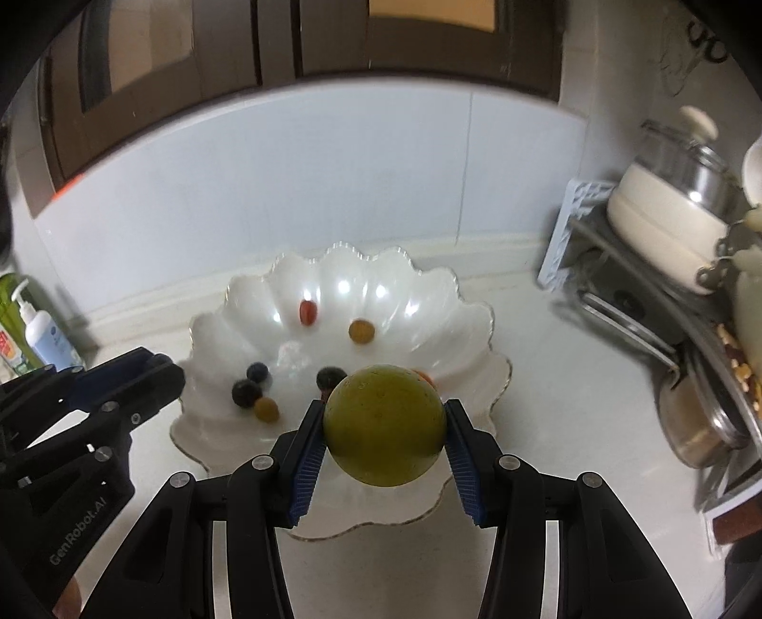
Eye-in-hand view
**If the robot picked up the white scalloped dish near (x=427, y=329) and carried it over to the larger yellow-green round fruit near (x=385, y=424), would it move up or down in the image?**
down

**From this view, does the larger yellow-green round fruit near (x=385, y=424) appear narrower than 1.8 centimetres?**
no

**Answer farther or closer: relative to the camera, which way must the white scalloped dish near (x=427, y=329) move to reach the larger yellow-green round fruit near (x=385, y=424)?**
closer

